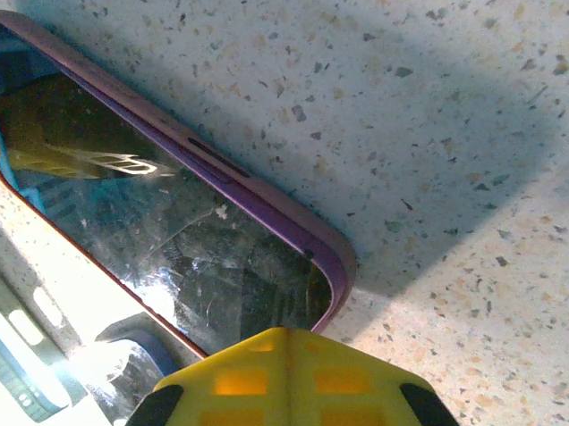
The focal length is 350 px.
distance the spot at column 366, row 13 to the smudged screen near column 176, row 231:
8 cm.
sensor-to-smudged screen near column 176, row 231 distance:
11 cm.
nearer item, the spot at column 452, row 226 vs the spot at column 2, row 256:
The spot at column 452, row 226.
measured depth of the spot at column 460, row 246:
9 cm.
